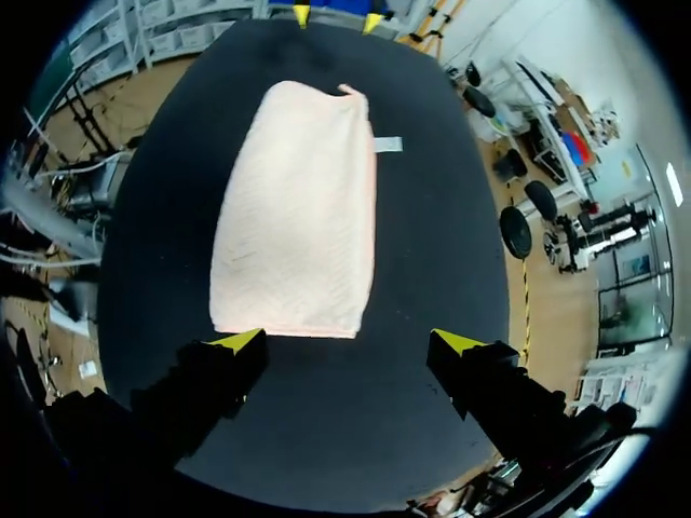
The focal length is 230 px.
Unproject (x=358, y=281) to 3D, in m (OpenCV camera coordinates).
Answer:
(0.009, 0.028, 0.255)

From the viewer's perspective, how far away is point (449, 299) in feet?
1.02

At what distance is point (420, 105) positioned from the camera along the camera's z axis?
407 millimetres

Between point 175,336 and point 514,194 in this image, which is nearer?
point 175,336

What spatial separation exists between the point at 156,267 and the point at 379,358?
1.014ft

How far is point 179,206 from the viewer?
236mm

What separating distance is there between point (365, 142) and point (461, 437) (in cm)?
50.8

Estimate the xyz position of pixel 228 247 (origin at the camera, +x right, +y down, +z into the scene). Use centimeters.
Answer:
(-12.9, -0.9, 21.6)

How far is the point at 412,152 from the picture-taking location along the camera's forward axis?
1.180 ft

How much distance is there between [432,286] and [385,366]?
128mm

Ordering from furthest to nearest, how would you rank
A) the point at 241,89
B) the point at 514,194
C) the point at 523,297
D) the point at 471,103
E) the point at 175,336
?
the point at 514,194 → the point at 523,297 → the point at 471,103 → the point at 241,89 → the point at 175,336

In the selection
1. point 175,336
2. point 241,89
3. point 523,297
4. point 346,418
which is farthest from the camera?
point 523,297

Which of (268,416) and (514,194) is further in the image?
(514,194)

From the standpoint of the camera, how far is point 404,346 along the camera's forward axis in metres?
0.28

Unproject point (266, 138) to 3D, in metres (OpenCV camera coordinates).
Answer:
(-0.108, -0.151, 0.249)

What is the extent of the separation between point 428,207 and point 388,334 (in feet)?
0.66

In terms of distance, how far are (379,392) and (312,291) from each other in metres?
0.16

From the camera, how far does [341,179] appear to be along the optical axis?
281mm

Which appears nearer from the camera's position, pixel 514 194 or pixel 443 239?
pixel 443 239

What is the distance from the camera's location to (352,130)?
0.973 feet

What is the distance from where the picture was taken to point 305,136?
0.27 meters

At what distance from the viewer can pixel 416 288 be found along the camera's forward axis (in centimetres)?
30.0

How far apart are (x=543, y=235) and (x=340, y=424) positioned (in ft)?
7.82
